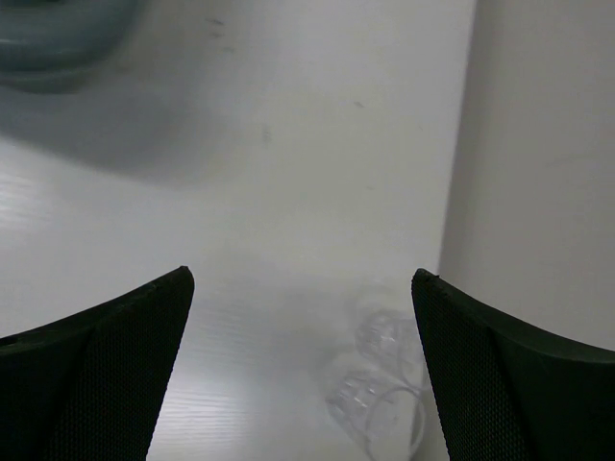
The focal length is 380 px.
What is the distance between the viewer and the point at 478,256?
0.42 meters

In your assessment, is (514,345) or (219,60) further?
(219,60)

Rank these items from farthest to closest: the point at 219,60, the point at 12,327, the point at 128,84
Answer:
the point at 219,60
the point at 128,84
the point at 12,327

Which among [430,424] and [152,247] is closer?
[152,247]

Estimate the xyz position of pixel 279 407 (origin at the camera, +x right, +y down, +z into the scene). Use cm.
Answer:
(-3.2, 15.7, 32.8)

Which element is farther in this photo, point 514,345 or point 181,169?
point 181,169

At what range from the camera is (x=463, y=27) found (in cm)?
46.3

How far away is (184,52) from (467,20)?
0.36 m

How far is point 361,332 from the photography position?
0.37m

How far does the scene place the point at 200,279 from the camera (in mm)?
298

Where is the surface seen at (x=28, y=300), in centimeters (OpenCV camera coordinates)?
(-18.7, 4.7, 24.2)

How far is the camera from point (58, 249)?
9.89 inches

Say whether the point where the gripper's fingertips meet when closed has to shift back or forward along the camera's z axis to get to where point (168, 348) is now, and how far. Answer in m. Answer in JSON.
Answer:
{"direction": "back", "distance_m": 0.024}

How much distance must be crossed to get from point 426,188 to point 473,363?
34.9 cm

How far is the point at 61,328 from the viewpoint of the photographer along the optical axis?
0.281 ft

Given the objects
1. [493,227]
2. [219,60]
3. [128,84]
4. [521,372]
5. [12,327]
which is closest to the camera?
[521,372]

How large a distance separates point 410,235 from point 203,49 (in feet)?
0.88

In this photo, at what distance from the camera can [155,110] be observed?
0.28 meters

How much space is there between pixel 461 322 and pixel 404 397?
34.3cm

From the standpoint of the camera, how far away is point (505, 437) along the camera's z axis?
0.250ft

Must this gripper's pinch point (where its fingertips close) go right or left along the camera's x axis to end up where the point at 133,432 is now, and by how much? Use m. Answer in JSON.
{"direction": "left", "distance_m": 0.044}

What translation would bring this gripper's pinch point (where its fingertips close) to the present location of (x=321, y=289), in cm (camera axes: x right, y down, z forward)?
(1.1, 3.8, 20.3)

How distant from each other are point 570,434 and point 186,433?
298 millimetres

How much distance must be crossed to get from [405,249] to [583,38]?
27.8cm

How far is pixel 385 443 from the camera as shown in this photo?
0.39 m

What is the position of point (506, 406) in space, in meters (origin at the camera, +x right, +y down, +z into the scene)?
(0.038, 0.036, 0.075)

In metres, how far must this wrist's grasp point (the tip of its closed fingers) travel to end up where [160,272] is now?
0.17
